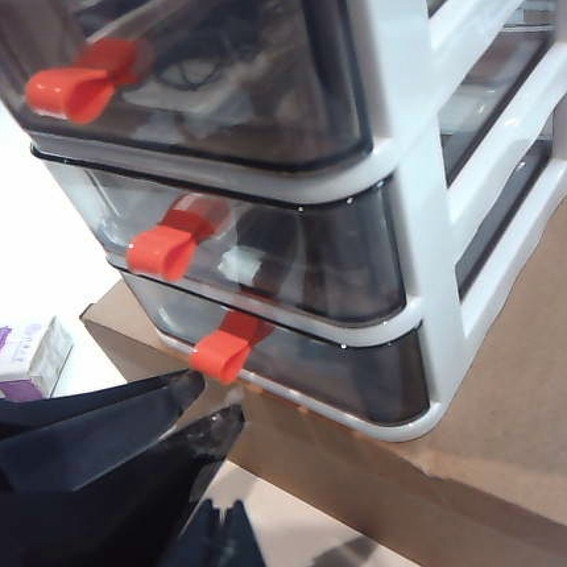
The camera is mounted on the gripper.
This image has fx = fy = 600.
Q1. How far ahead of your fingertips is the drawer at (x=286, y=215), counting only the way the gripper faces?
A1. Around 7.6 centimetres forward.

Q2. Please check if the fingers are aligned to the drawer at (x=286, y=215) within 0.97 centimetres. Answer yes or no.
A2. no

